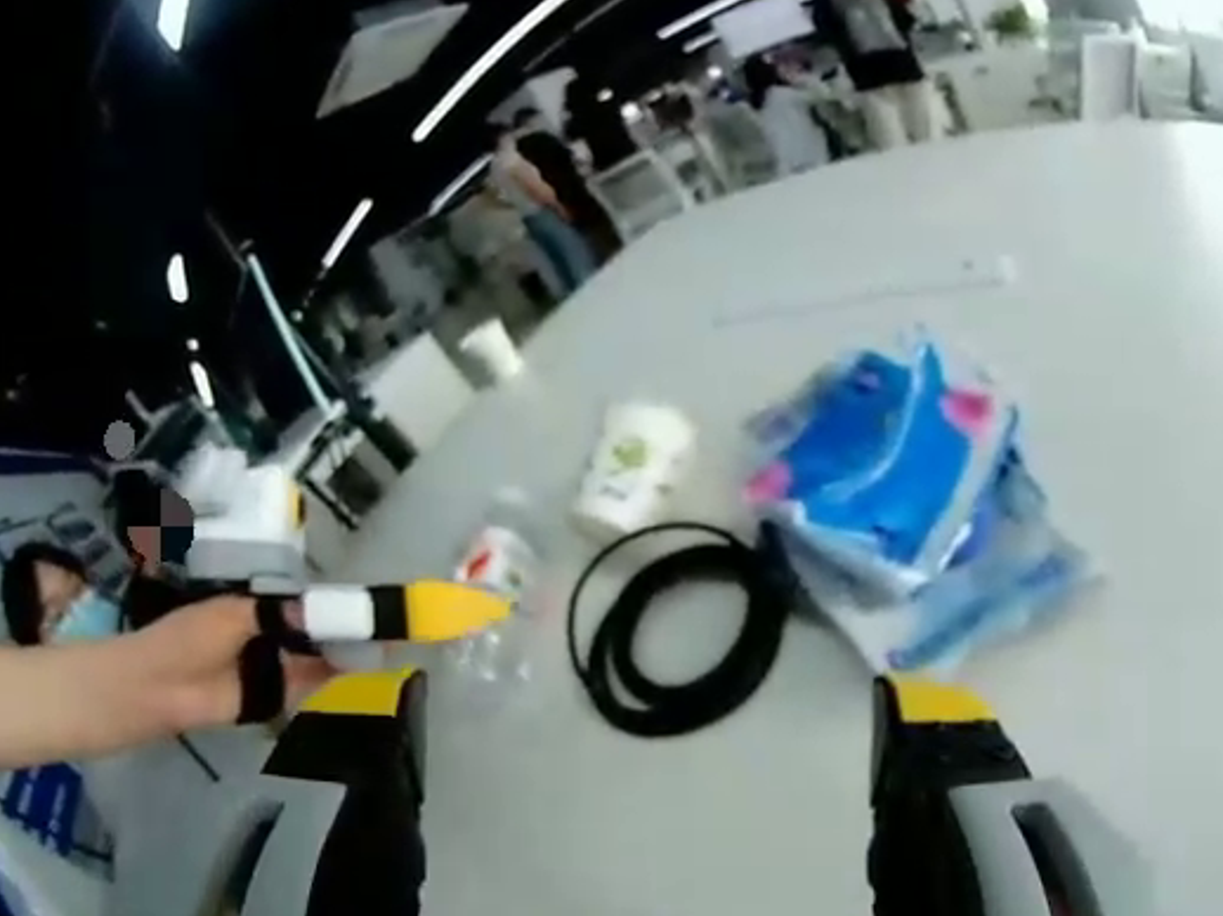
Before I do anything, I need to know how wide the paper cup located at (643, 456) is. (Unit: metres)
0.050 m
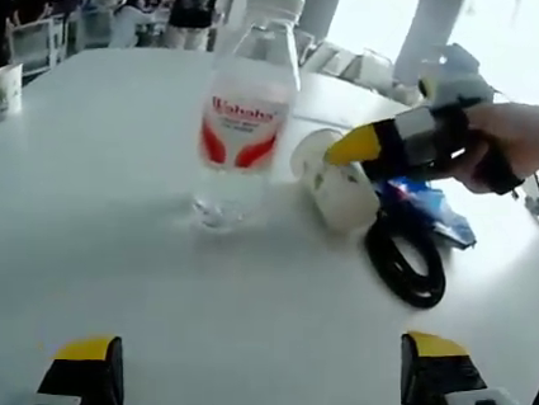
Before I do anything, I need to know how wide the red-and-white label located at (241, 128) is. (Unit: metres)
0.046 m
